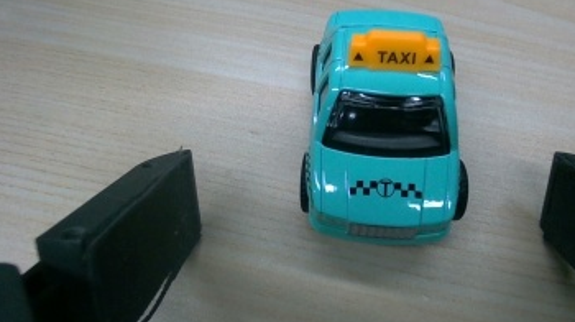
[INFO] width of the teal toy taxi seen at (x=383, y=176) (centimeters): 3.3
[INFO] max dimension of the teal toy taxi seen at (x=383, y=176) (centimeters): 5.7
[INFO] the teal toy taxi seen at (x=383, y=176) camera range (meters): 0.079
